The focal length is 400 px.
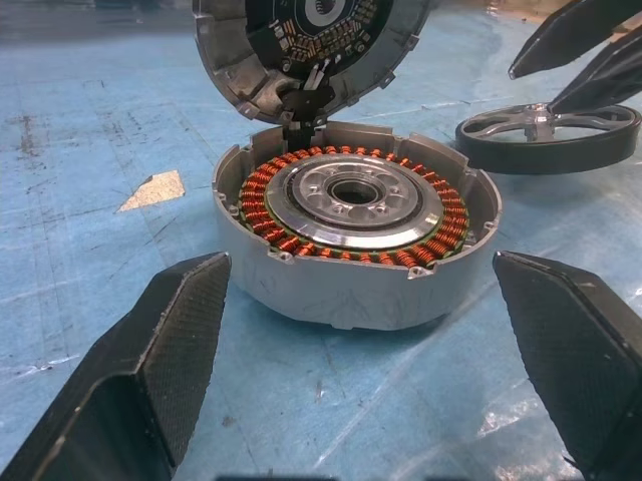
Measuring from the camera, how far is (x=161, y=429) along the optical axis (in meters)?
0.064

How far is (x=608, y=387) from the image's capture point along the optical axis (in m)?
0.063

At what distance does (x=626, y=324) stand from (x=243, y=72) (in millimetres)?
127

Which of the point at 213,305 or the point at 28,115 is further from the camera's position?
the point at 28,115

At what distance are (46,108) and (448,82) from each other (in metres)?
0.295

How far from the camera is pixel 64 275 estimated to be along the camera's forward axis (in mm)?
137

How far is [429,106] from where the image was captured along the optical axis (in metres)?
0.285

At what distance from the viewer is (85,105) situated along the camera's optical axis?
0.250m

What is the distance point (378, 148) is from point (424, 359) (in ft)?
0.291

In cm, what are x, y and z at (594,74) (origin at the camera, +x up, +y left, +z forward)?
(7.1, -11.6, 16.8)

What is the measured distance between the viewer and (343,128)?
16.7 cm

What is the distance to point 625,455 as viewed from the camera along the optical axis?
0.198 ft

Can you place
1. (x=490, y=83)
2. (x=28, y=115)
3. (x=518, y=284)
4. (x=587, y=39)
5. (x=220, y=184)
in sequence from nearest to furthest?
(x=518, y=284)
(x=220, y=184)
(x=587, y=39)
(x=28, y=115)
(x=490, y=83)

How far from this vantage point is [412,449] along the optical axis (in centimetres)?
9.9

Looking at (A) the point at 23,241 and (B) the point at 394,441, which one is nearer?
(B) the point at 394,441

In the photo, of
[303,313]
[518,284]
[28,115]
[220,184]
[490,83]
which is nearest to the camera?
[518,284]

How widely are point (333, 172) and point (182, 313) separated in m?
0.088

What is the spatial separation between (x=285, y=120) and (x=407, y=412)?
114mm

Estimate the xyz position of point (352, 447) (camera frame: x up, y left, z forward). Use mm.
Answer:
(-52, -7, 99)

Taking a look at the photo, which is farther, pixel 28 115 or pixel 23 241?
pixel 28 115

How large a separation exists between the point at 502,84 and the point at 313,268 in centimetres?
31.1

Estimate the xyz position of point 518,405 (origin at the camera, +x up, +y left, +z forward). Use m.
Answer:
(-0.046, -0.054, 0.109)

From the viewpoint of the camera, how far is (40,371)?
10.9cm
